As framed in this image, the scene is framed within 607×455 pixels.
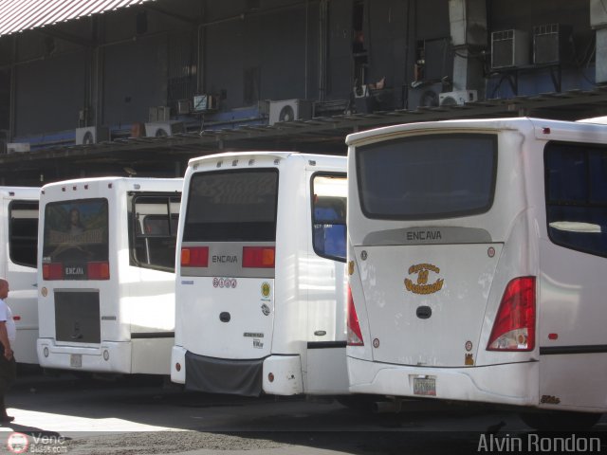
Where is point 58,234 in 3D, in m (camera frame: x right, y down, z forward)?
(-3.14, 0.09, 14.77)

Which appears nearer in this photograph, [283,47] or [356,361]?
[356,361]

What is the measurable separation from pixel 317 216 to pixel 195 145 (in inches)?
469

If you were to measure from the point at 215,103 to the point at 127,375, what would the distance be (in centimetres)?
1428

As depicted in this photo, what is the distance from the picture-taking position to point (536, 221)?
9359 mm

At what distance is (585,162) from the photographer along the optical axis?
9.78 metres

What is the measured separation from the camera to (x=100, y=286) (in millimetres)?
13992

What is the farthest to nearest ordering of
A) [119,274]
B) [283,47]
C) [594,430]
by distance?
[283,47], [119,274], [594,430]

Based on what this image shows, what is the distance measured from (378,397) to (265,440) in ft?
3.96

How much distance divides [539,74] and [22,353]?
36.6 ft

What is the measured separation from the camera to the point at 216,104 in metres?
27.8

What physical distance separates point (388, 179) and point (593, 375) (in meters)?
2.48

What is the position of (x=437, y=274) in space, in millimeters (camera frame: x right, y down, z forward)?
(1149, 402, 9883)

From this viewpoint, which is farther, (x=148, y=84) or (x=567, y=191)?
(x=148, y=84)

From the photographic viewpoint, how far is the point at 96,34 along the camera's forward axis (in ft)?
103

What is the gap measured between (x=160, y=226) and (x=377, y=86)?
35.1 ft

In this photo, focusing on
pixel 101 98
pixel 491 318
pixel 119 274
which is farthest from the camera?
pixel 101 98

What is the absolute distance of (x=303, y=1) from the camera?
84.8 feet

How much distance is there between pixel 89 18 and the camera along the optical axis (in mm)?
31219

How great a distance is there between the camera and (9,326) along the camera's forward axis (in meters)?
12.6

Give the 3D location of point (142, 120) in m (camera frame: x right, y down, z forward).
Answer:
(-4.22, -2.80, 30.30)

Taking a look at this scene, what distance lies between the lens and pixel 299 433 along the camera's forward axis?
38.1 ft

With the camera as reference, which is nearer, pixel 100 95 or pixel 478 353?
pixel 478 353
